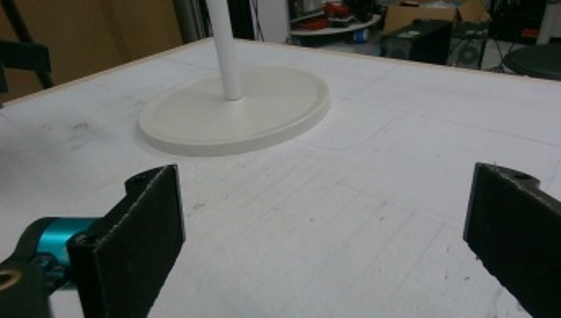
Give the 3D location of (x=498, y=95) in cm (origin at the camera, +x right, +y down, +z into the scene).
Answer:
(21.1, -6.2, 34.1)

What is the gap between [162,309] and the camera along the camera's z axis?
0.596 ft

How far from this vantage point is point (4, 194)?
0.991 feet

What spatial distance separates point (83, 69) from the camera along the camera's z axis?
186.8cm

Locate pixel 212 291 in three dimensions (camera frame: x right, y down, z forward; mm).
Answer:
(-36, 71, 188)

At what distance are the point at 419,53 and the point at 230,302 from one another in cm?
169.8

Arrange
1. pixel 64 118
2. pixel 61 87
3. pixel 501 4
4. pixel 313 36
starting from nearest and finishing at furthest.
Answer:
pixel 64 118 < pixel 61 87 < pixel 501 4 < pixel 313 36

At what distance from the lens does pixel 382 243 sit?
0.654 ft

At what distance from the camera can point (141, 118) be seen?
15.04 inches

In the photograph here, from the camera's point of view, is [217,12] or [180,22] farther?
[180,22]

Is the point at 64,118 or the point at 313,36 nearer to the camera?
the point at 64,118

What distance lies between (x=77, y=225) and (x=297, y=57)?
19.65 inches

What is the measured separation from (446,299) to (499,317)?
22 mm

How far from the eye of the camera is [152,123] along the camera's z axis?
36.7 cm

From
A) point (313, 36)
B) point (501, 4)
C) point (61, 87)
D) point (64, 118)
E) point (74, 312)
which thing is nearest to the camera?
point (74, 312)

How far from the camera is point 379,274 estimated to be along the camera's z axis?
18.2 centimetres

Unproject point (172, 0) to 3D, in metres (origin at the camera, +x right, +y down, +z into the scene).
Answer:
(-0.635, -0.928, 2.110)

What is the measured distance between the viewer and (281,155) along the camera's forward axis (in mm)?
298

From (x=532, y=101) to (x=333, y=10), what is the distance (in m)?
2.909

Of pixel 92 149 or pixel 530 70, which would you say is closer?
pixel 92 149

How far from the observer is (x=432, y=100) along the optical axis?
35.1 centimetres

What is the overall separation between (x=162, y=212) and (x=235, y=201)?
0.550 feet

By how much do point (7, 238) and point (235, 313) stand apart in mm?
187
